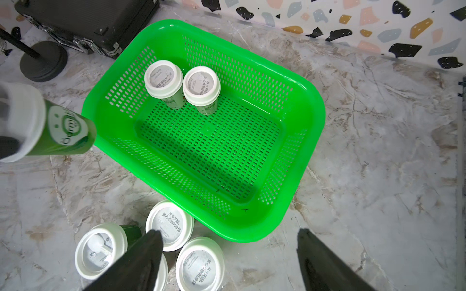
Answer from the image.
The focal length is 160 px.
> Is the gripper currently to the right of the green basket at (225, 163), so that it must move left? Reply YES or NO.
YES
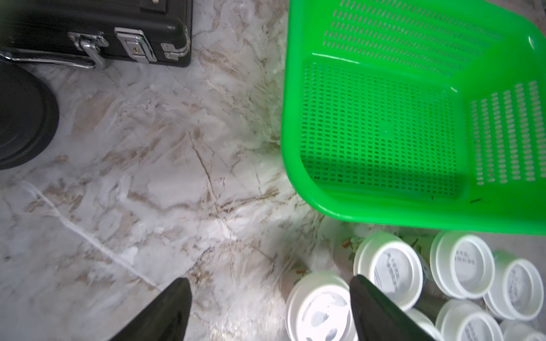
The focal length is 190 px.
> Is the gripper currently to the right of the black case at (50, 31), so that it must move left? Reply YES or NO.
YES
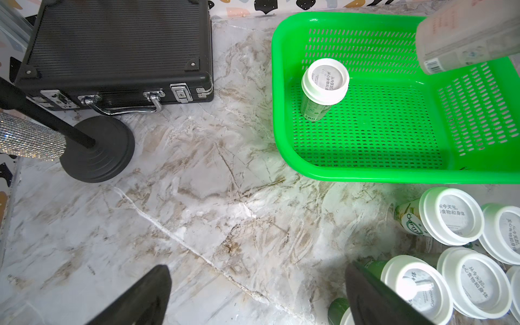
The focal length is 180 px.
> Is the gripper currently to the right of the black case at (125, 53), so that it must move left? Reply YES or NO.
YES
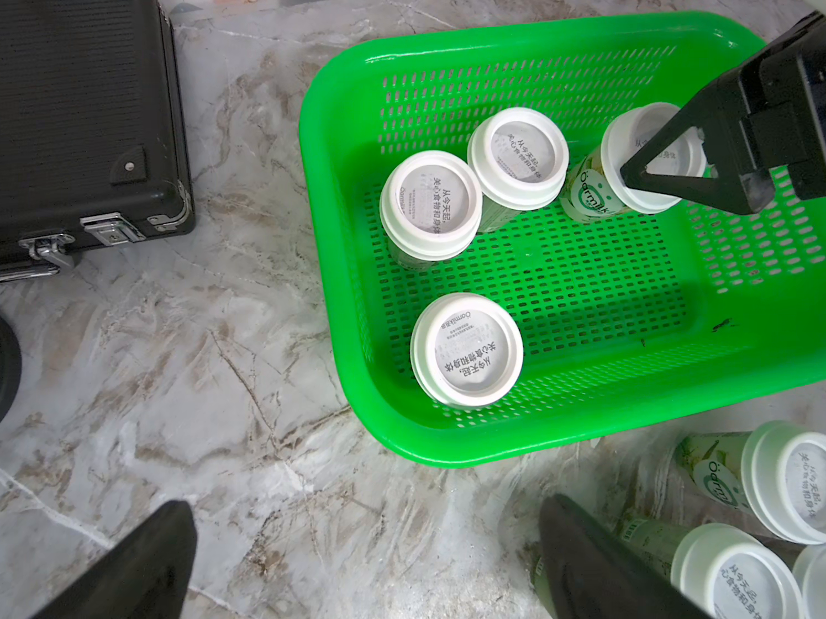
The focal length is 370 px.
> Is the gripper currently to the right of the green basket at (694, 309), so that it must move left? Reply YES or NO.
NO
